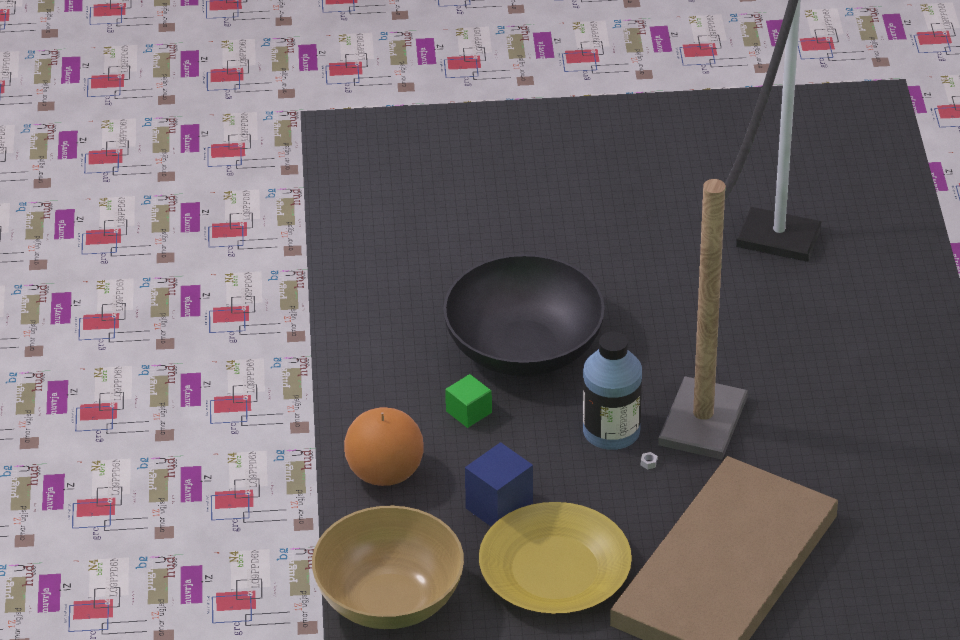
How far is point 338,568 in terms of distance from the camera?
324.8cm

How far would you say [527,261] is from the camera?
3.55 metres

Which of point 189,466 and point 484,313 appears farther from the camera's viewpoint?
point 189,466

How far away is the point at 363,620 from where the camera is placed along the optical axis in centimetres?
316.3

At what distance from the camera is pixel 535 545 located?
3.29m

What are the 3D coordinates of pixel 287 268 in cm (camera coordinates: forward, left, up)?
(459.4, 27.7, 7.4)

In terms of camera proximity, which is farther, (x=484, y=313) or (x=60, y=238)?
(x=60, y=238)

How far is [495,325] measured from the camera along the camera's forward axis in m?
3.54

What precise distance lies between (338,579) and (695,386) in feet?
1.45

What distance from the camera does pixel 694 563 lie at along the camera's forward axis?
127.52 inches

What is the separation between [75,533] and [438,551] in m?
1.08

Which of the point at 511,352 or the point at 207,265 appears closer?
the point at 511,352

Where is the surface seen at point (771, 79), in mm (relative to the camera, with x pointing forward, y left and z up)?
(3369, -308, 254)

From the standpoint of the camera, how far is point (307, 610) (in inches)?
161.52

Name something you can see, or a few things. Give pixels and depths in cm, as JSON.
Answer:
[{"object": "block", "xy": [498, 484], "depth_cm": 327.7}, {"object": "bottle", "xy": [612, 394], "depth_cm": 334.3}]

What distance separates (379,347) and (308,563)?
0.71 metres

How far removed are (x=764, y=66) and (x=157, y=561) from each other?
134.7 centimetres

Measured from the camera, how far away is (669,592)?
3.21 metres
